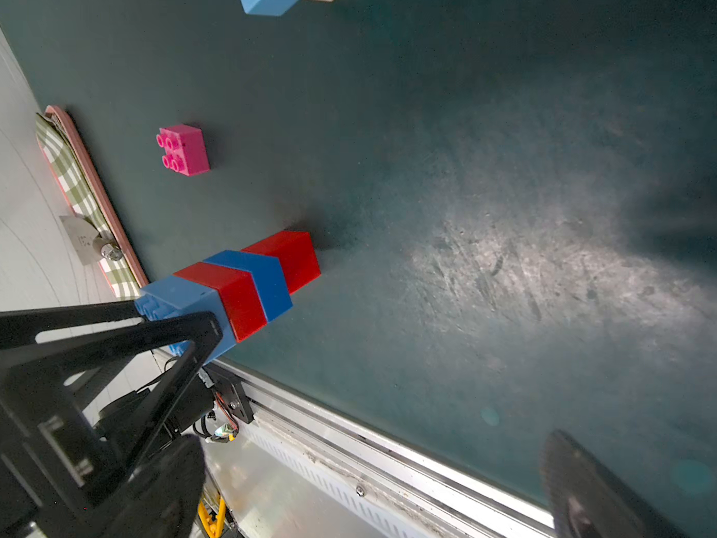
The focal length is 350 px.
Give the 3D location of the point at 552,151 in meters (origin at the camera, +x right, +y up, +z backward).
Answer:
(0.073, 0.041, -0.130)

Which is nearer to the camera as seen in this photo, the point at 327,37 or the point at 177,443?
the point at 177,443

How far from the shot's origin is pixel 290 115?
211 millimetres

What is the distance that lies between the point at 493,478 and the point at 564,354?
10.4cm

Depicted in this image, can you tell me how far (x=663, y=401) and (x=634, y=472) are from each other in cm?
4.0

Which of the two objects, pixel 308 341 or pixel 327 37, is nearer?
pixel 327 37

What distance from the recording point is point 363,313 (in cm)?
23.7

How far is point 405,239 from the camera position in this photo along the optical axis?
190 millimetres

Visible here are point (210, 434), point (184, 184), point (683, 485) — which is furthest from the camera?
point (210, 434)

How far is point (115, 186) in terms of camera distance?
47.9 cm

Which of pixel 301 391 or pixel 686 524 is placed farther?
pixel 301 391

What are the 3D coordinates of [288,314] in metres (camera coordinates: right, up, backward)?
(-0.061, -0.037, -0.304)

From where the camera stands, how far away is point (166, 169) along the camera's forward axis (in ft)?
1.167

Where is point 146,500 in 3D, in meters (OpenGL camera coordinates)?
(-0.046, -0.047, -0.076)

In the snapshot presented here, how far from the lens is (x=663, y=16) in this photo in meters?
0.099

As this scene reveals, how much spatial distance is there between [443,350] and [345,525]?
0.985ft

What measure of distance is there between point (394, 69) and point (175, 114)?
0.229 metres

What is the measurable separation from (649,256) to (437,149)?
0.089m

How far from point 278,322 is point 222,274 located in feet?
0.428

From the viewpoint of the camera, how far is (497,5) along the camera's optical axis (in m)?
0.123

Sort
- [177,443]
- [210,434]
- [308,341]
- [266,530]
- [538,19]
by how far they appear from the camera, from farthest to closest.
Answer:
[266,530], [210,434], [308,341], [538,19], [177,443]

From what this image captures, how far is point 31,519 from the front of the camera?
0.454 feet

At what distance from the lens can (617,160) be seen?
0.388ft
